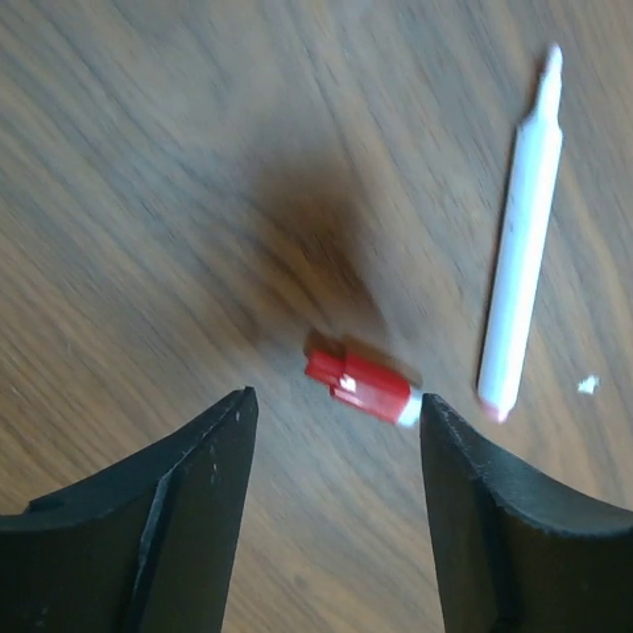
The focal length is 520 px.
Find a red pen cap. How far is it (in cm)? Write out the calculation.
Position in the image: (360, 383)
Opposite edges: (308, 359), (407, 404)
Size in pixels = √((407 - 308)² + (404 - 359)²) = 109 px
Real size ≈ 3.5 cm
Distance = focal length × real size / size in pixels = 520 × 3.5 / 109 = 16.7 cm
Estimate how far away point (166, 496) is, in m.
0.080
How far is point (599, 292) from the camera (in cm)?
16.8
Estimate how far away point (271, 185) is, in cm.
15.0
